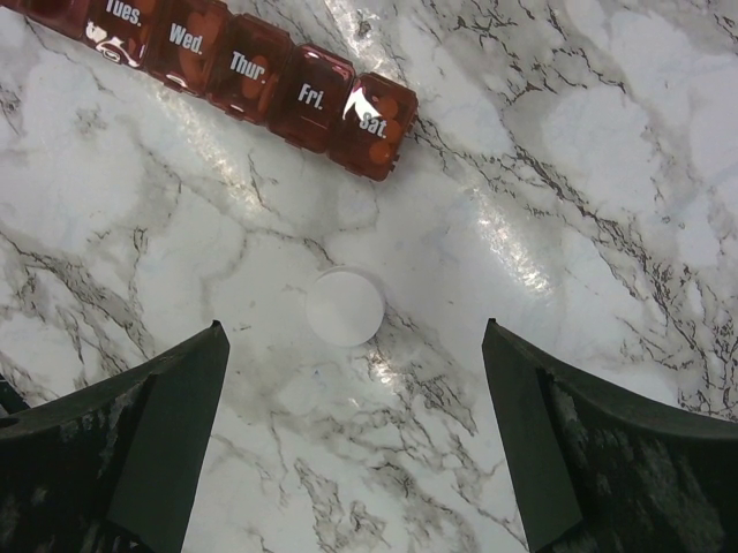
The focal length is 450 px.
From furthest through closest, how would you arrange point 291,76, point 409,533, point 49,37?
1. point 409,533
2. point 49,37
3. point 291,76

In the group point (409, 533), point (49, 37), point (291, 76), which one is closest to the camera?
point (291, 76)

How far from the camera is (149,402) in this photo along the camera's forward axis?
97mm

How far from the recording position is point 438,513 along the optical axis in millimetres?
256

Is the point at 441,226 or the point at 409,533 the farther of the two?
the point at 409,533

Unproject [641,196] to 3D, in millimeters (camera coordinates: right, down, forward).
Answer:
(125, -38, 208)

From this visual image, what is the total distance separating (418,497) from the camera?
0.834 feet

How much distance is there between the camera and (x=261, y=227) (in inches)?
8.92

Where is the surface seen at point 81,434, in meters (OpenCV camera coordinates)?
(-0.049, 0.026, 0.075)

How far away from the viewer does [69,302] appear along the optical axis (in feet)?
0.803

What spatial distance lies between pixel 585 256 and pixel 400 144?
105 mm

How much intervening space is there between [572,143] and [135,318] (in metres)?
0.238

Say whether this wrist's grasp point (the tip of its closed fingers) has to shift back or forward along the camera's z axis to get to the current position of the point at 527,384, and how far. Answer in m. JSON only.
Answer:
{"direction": "back", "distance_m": 0.041}

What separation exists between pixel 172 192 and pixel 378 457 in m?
0.178

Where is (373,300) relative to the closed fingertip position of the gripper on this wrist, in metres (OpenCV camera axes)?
(0.007, -0.009, 0.070)

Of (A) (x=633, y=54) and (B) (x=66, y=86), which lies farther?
(B) (x=66, y=86)

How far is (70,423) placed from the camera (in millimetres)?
76

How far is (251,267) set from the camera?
23.2 cm

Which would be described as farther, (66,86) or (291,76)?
(66,86)

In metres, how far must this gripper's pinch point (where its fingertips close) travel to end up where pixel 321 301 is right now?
0.078

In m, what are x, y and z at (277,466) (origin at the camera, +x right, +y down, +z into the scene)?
(-0.054, 0.107, 0.257)

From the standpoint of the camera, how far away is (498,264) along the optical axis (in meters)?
0.221

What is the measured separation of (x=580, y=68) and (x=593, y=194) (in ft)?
0.184

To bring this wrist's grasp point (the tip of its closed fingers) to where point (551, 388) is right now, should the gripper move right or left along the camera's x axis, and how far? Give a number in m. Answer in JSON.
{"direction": "right", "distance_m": 0.044}

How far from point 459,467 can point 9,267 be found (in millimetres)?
268

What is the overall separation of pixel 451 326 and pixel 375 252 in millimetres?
54

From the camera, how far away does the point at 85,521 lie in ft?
0.250
